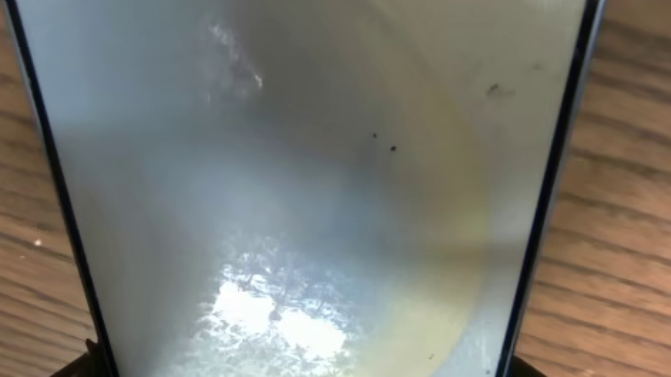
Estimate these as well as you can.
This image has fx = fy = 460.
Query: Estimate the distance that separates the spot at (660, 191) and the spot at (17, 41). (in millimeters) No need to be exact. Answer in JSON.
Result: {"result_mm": 120}
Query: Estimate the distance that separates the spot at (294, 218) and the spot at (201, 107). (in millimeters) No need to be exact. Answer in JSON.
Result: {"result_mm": 22}
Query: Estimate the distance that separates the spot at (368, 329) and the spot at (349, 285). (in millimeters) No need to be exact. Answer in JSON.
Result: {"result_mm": 10}
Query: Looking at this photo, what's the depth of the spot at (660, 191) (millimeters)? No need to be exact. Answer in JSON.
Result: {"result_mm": 93}
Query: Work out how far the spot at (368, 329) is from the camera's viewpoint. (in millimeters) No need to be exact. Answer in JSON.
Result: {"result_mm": 82}
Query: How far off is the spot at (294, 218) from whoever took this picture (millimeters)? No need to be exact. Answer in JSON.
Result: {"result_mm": 74}
